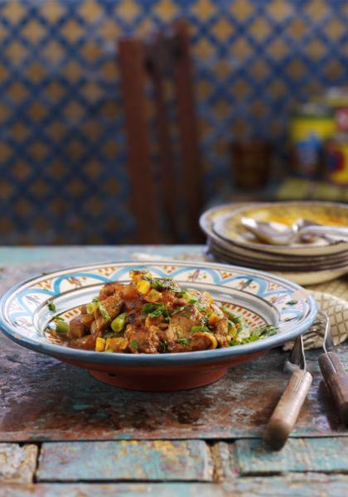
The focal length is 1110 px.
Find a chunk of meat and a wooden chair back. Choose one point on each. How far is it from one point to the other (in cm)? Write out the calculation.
Chunk of meat: pixel (194, 343), depth ≈ 92.5 cm
Wooden chair back: pixel (165, 171), depth ≈ 226.9 cm
Offset across the image ≈ 23.9 cm
Depth offset = 226.9 − 92.5 = 134.4 cm
Straight-line distance = √(offset across the image² + depth offset²) = √(23.9² + 134.4²) = 136.5 cm
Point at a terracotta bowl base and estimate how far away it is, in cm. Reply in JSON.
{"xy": [161, 380], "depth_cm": 93.1}
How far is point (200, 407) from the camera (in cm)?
92.3
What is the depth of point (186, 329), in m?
0.938
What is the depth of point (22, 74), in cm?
280.3
